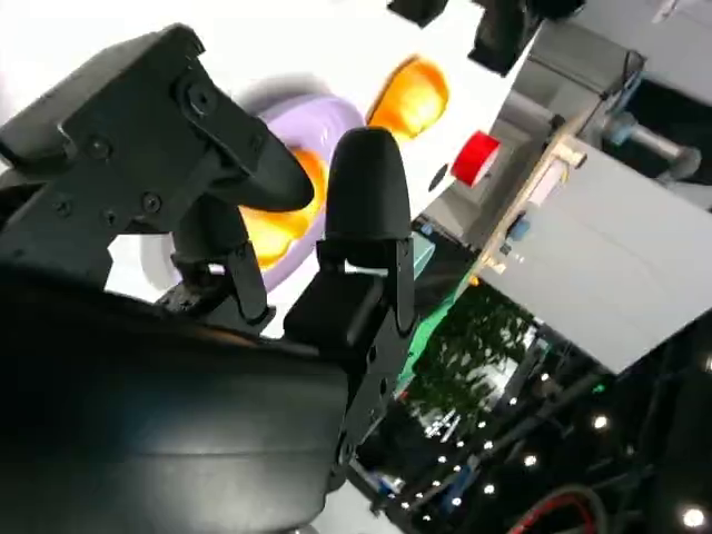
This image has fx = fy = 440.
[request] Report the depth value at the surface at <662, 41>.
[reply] 227.5 centimetres
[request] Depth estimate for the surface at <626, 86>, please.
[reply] 219.0 centimetres
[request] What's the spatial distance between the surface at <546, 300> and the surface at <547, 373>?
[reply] 266.3 centimetres
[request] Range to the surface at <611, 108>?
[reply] 226.2 centimetres
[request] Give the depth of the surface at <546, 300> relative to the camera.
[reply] 258.2 centimetres
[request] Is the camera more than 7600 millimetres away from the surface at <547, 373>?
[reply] no
